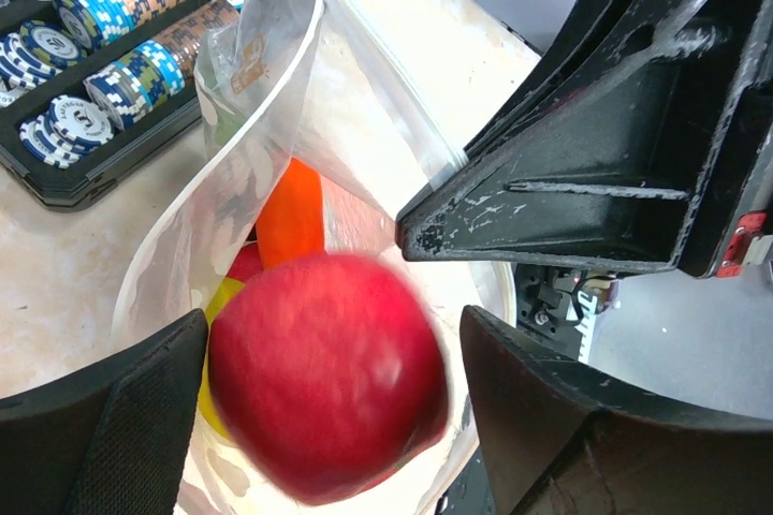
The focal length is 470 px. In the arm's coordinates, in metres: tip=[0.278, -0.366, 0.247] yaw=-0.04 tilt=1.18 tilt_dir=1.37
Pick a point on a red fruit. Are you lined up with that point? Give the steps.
Red fruit: at (327, 376)
Where the gripper would land if lowered straight down: (337, 317)
Error right in the image ≈ -0.010 m
Error up in the image ≈ -0.018 m
Image right, in the arm's axes = (cos(yaw), sin(yaw)) = (cos(-0.04), sin(-0.04)) = (0.999, -0.040)
Image up, in the arm's axes = (-sin(yaw), cos(yaw)) = (0.040, 0.999)
Move = error right × image right + error up × image up = -0.010 × (0.999, -0.040) + (-0.018) × (0.040, 0.999) = (-0.011, -0.018) m
New position = tip + move = (0.278, -0.366) + (-0.011, -0.018) = (0.267, -0.384) m
Length of the move = √((-0.011)² + (-0.018)²) = 0.021 m
Lined up (within 0.02 m)? 0.021 ≥ 0.02, so no
